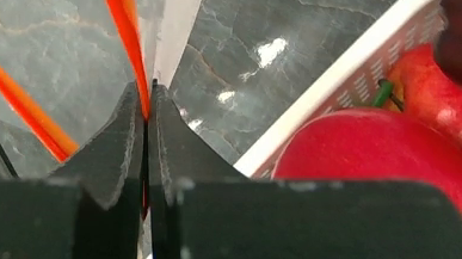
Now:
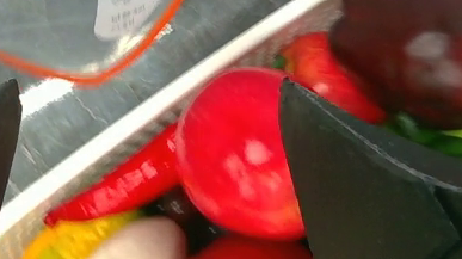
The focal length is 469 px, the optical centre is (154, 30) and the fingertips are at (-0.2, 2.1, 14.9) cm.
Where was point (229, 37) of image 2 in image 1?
[324, 66]
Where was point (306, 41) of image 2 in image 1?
[412, 58]
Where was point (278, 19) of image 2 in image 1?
[375, 37]
